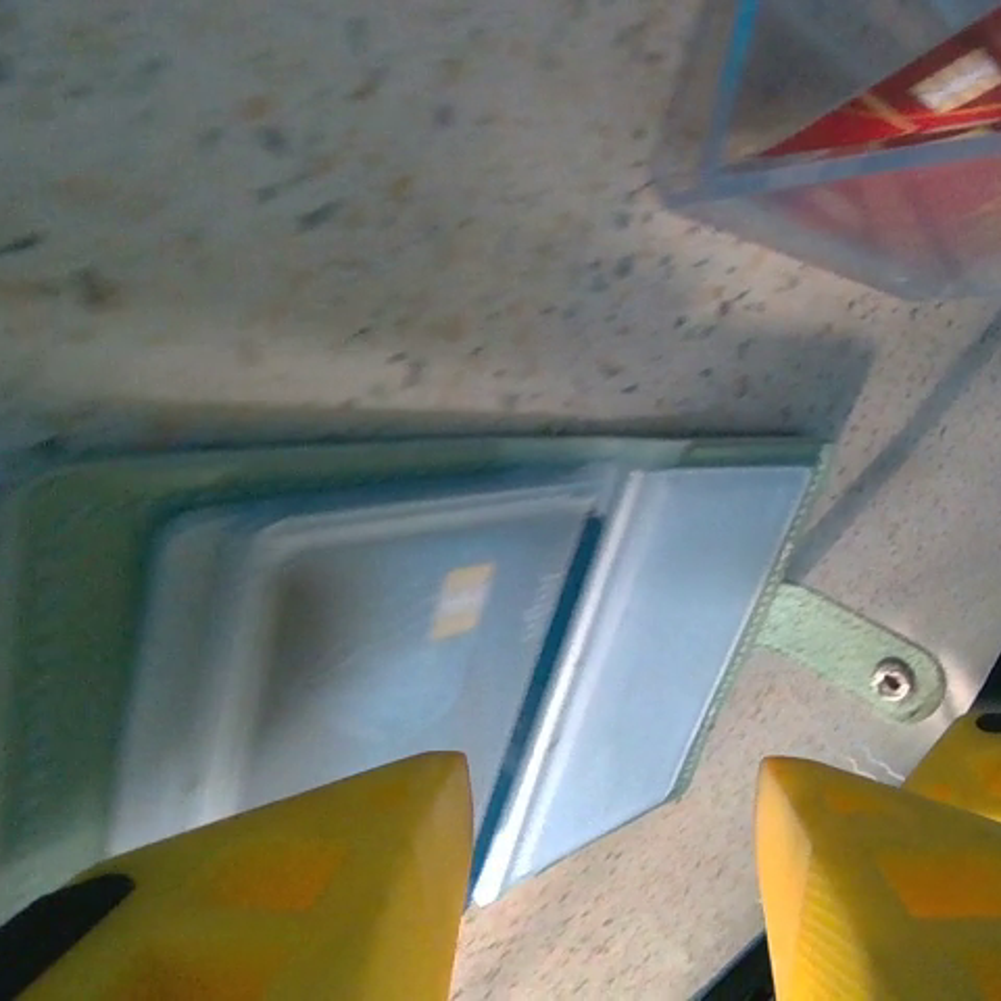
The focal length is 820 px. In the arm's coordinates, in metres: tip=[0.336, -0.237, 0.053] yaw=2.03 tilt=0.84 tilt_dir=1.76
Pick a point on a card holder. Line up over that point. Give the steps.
Card holder: pixel (351, 626)
Where the gripper would land: (438, 649)
Offset right in the image ≈ -0.010 m
Offset up in the image ≈ 0.013 m
Image right, in the arm's axes = (cos(yaw), sin(yaw)) = (cos(2.03), sin(2.03)) = (-0.443, 0.896)
Image up, in the arm's axes = (-sin(yaw), cos(yaw)) = (-0.896, -0.443)
Move = offset right × image right + offset up × image up = -0.010 × (-0.443, 0.896) + 0.013 × (-0.896, -0.443) = (-0.007, -0.015) m
New position = tip + move = (0.336, -0.237) + (-0.007, -0.015) = (0.329, -0.252) m
Length of the move = √((-0.007)² + (-0.015)²) = 0.017 m
Already lined up (within 0.02 m)? 0.017 < 0.02, so yes
